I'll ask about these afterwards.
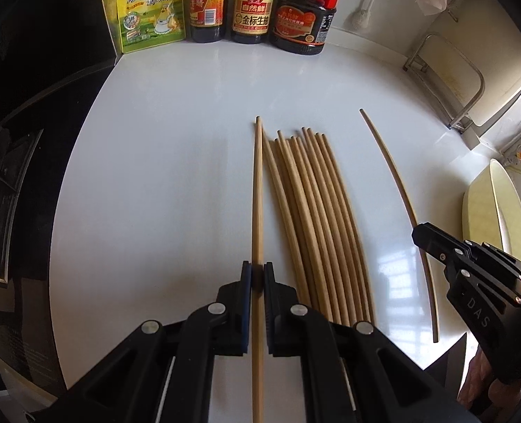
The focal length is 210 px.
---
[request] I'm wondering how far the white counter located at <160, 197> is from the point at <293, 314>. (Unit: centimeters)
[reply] Roughly 14.6 cm
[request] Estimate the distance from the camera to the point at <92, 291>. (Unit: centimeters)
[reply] Roughly 12.8 cm
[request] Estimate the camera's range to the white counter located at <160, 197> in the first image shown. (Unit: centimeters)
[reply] Roughly 16.8 cm
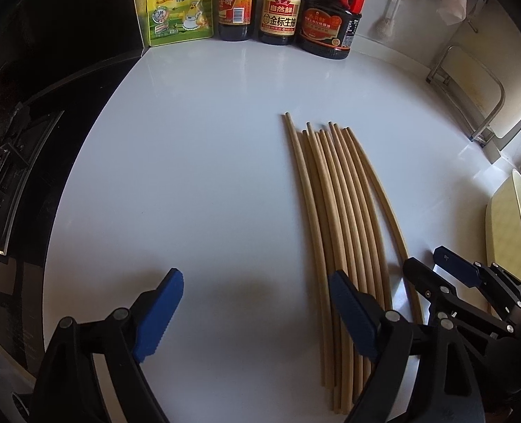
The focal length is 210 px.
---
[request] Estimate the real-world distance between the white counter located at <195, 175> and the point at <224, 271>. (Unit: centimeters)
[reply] Roughly 7.9 cm
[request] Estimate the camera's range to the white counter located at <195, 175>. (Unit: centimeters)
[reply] Roughly 16.3 cm
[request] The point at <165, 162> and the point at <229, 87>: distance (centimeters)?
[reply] Roughly 12.3 cm
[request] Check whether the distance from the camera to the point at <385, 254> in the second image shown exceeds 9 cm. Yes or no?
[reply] Yes
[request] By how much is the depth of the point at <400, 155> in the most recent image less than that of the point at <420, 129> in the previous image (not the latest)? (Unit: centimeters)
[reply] 7.0 cm
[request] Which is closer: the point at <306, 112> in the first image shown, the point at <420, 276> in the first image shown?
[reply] The point at <420, 276> in the first image shown
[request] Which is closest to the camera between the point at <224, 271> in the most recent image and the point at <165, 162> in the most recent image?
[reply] The point at <224, 271> in the most recent image
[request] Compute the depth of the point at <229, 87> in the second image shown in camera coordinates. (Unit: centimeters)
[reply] Roughly 21.8 cm
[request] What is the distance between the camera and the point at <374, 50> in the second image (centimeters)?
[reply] Roughly 32.8 cm
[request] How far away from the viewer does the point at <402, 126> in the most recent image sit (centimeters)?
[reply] Roughly 22.8 cm
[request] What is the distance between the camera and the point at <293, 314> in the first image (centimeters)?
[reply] Roughly 7.1 cm
